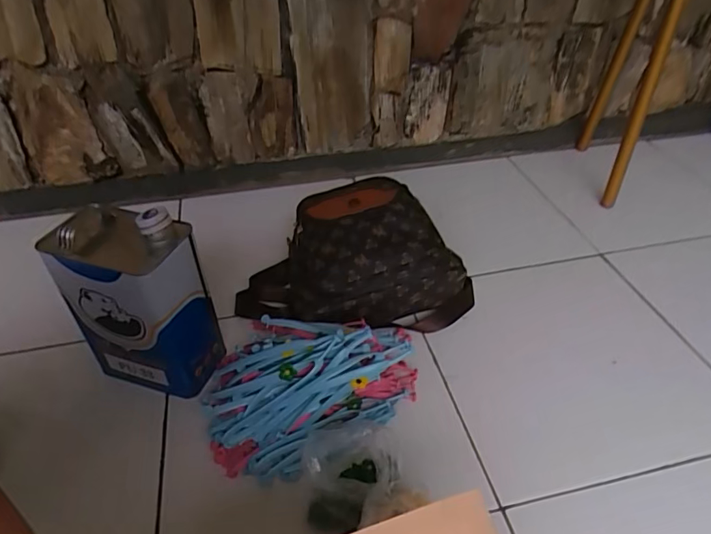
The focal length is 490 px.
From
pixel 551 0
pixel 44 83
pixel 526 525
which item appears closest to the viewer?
pixel 526 525

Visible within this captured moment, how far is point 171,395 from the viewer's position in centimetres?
70.9

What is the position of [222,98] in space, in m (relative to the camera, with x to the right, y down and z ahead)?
(-0.261, -0.330, 0.960)

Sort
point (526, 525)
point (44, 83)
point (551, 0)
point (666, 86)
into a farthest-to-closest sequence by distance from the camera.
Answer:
point (666, 86), point (551, 0), point (44, 83), point (526, 525)

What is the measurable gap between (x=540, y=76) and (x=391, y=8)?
1.236 feet

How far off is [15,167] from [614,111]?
129.9cm

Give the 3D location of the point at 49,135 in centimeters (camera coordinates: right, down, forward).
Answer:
(-58.3, -25.0, 93.6)

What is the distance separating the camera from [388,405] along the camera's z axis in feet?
2.189

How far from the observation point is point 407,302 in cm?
73.4

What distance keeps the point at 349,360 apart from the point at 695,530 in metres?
0.443

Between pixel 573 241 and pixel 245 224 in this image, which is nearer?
pixel 245 224

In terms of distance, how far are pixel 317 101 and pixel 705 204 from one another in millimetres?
971

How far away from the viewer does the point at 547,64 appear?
3.495 ft

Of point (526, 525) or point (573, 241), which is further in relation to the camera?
point (573, 241)

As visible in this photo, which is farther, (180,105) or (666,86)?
(666,86)

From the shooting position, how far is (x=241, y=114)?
1009 mm

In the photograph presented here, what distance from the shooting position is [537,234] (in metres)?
1.227

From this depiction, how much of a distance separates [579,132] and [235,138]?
2.661 ft

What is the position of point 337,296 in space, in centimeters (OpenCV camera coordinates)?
(-2.6, 4.3, 71.3)

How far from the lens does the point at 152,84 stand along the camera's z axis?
925 mm

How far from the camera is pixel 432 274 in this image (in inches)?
28.28

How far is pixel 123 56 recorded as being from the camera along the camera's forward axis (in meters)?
0.886

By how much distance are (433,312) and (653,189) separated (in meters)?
0.826
